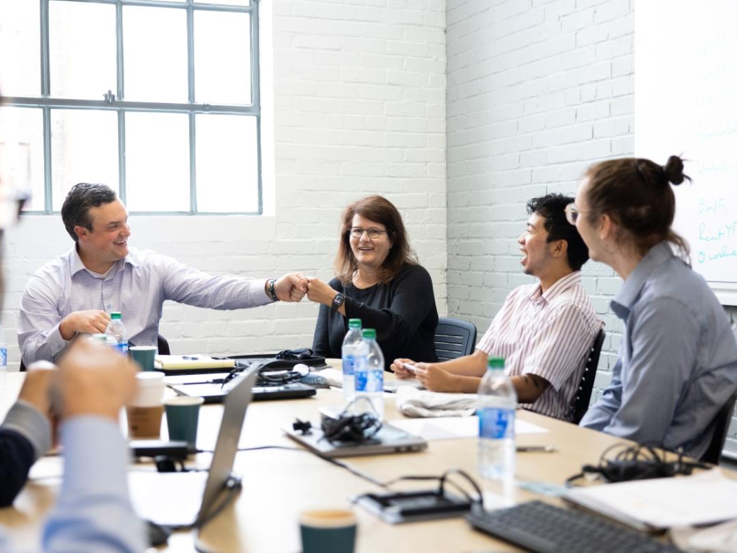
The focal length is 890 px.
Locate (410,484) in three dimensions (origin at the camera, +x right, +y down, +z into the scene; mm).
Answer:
(74, 364, 1554)

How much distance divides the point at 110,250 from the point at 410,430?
196 centimetres

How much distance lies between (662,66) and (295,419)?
7.88ft

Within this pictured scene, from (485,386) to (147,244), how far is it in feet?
10.7

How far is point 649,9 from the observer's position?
12.2 ft

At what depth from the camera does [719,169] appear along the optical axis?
334cm

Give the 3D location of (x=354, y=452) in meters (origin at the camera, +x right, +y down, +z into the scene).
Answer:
(-0.03, 0.35, 1.77)

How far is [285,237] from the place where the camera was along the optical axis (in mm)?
4924

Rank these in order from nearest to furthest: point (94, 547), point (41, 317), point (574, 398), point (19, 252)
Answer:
point (94, 547)
point (574, 398)
point (41, 317)
point (19, 252)

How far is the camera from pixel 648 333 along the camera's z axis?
6.62 feet

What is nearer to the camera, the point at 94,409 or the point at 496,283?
the point at 94,409

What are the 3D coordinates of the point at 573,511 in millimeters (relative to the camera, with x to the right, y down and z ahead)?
(299, 343, 1296)

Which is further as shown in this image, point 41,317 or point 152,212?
point 152,212

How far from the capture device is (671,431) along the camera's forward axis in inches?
79.5

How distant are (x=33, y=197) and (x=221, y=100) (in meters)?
1.16

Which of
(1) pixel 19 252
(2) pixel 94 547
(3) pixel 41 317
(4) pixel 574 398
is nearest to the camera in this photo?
(2) pixel 94 547

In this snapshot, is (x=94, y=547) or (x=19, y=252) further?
(x=19, y=252)

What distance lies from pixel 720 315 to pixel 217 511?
128 centimetres

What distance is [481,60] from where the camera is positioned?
4.99 metres

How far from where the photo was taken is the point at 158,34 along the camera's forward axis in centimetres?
483

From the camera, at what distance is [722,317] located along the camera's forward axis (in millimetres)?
2066

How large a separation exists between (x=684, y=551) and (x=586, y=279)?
10.2 ft

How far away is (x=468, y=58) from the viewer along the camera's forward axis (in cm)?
509
